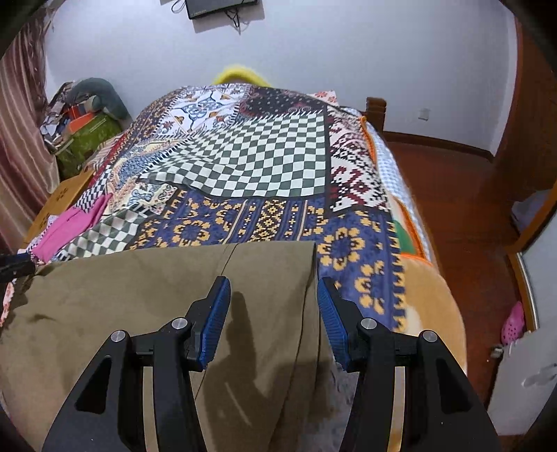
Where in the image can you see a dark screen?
[219, 7]

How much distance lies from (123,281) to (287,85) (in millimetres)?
1331

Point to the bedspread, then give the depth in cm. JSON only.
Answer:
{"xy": [261, 163], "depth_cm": 29.6}

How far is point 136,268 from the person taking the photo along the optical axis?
16.6 cm

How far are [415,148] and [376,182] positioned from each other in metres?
1.467

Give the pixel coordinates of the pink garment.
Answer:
(70,226)

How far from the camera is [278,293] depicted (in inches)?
5.25

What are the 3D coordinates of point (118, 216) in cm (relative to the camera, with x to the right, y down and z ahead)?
(-19.6, -1.8, 22.4)

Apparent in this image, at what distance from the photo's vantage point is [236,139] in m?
0.336

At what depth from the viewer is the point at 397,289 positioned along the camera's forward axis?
13.9 centimetres

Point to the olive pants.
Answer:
[121,305]

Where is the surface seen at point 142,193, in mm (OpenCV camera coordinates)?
(-176, -50, 252)

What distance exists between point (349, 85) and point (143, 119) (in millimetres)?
1162

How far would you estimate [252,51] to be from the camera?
3.015 ft

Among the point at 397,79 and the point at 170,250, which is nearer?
the point at 170,250

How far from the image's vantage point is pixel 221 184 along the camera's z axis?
284 millimetres

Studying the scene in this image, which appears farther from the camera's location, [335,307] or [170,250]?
[170,250]

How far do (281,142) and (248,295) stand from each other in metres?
0.242

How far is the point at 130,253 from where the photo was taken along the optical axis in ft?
0.578

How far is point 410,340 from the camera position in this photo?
62 millimetres

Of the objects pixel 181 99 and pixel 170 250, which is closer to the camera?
pixel 170 250
